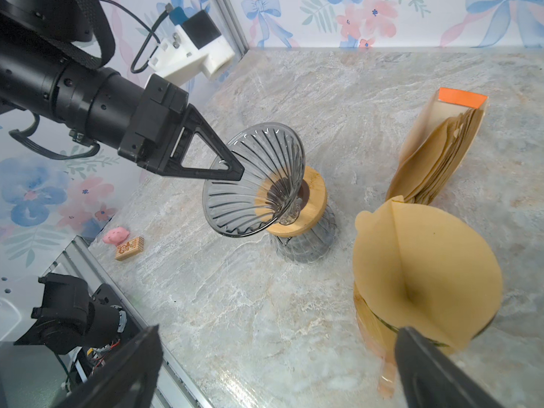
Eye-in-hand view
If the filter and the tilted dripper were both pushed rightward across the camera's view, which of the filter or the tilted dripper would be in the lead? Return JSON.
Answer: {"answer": "the filter"}
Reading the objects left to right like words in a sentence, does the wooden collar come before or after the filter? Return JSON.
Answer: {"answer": "before"}
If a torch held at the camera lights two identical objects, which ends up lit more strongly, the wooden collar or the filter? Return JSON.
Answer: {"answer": "the filter"}
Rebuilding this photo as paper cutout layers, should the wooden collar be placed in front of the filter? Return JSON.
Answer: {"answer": "no"}
